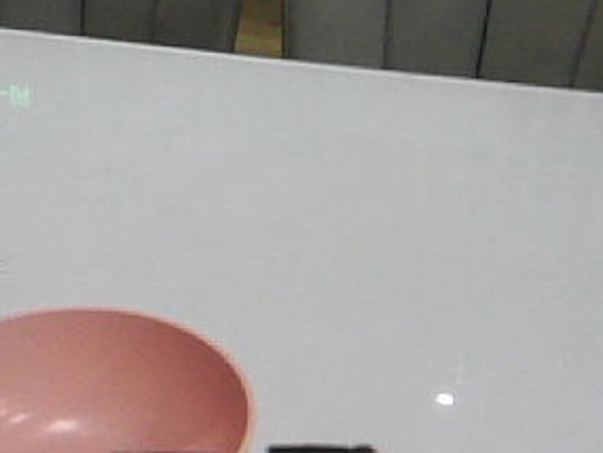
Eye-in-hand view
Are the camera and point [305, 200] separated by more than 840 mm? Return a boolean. false
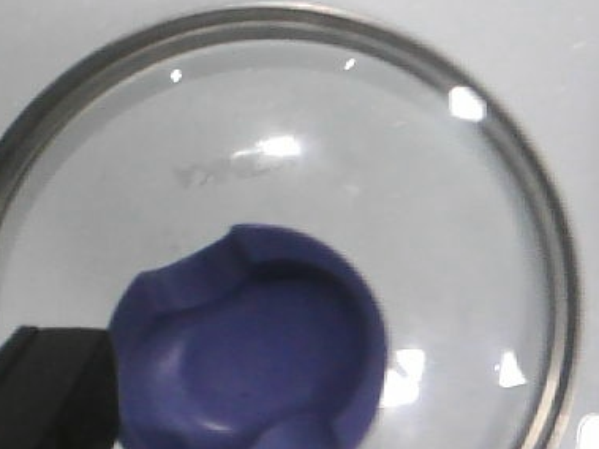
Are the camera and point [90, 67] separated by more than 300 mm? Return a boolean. false
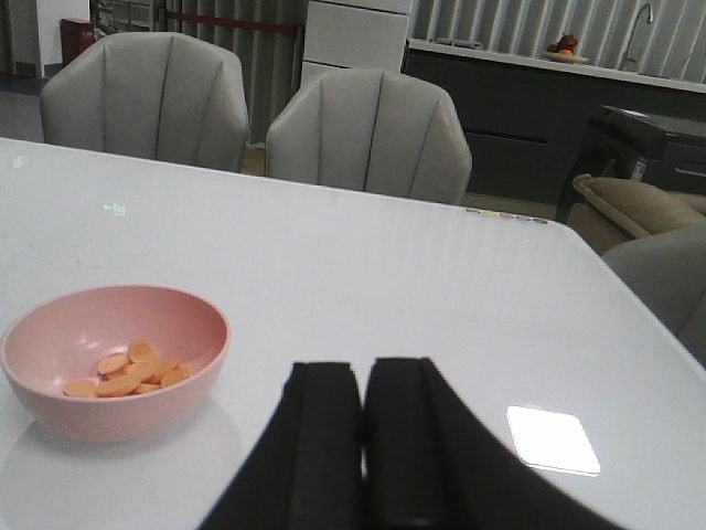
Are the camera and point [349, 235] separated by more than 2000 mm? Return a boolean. false
